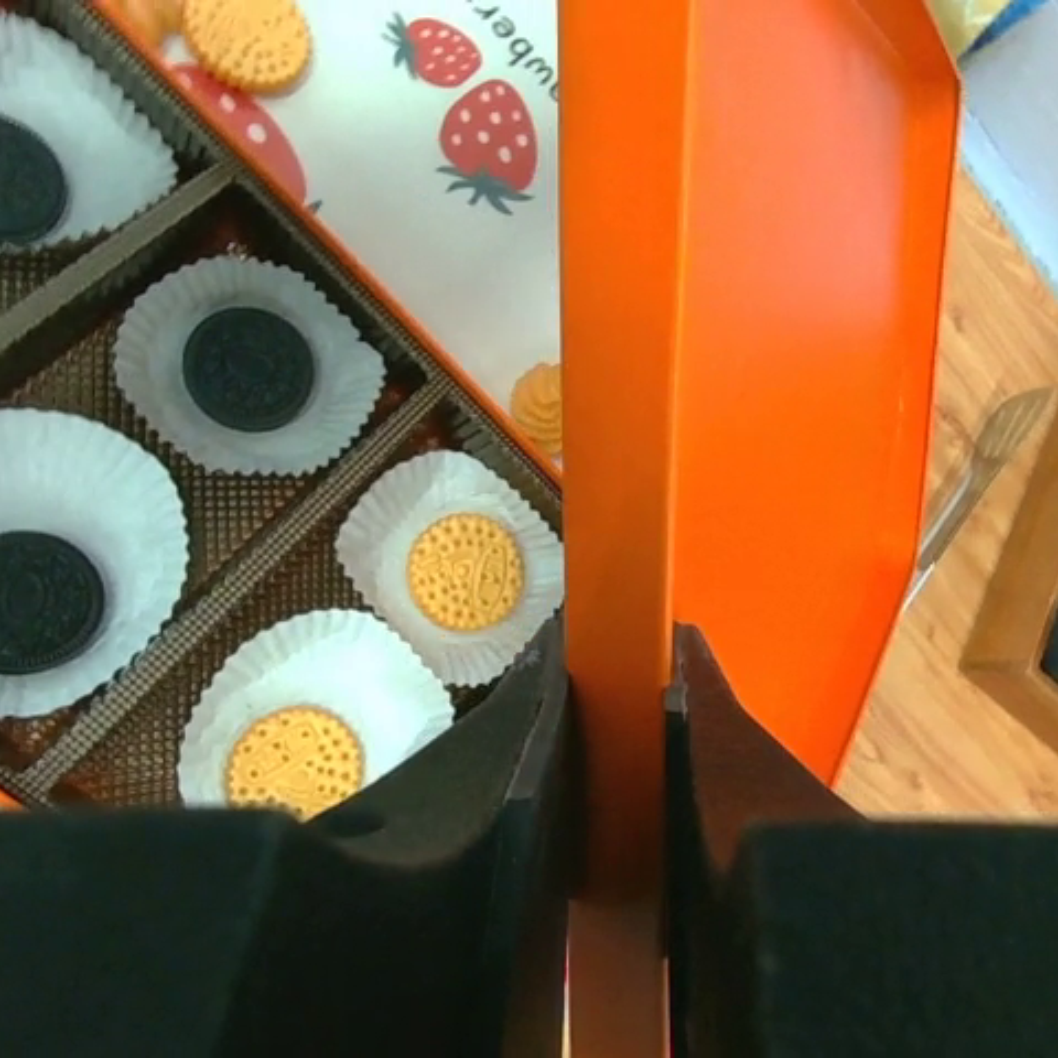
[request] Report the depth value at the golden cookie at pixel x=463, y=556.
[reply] Around 15.3 in.
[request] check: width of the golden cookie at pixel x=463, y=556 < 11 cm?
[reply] Yes.
